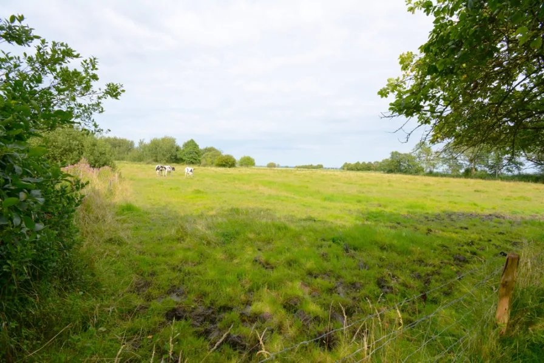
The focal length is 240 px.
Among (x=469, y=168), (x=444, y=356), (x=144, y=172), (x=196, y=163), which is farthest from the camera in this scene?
(x=196, y=163)

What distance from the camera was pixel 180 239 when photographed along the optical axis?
253 inches

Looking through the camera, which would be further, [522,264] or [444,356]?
[522,264]

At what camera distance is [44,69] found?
12.9 feet

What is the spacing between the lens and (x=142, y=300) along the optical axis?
374 centimetres

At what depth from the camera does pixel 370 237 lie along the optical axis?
22.6 feet

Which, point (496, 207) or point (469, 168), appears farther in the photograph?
point (496, 207)

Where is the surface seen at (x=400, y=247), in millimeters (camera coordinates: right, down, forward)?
(3382, 1727, 6332)

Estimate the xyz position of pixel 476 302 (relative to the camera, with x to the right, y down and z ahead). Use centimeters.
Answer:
(301, 178, 354)

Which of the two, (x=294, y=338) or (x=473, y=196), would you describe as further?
(x=473, y=196)

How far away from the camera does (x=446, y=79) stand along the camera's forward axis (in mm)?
5199

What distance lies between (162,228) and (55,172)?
5.42m

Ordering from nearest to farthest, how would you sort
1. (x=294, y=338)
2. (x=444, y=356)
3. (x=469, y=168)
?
(x=444, y=356), (x=294, y=338), (x=469, y=168)

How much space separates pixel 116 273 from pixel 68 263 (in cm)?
98

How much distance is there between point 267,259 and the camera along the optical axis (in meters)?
5.45

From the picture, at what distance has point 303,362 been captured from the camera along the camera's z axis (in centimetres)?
277

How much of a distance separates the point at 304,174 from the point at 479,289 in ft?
115

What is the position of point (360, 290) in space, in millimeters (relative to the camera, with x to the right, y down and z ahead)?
(1611, 1980, 4355)

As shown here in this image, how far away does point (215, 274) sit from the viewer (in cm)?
465

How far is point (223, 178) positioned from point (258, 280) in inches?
920

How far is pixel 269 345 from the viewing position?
3051mm

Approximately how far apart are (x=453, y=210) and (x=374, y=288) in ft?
39.3

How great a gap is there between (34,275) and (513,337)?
5.71 m
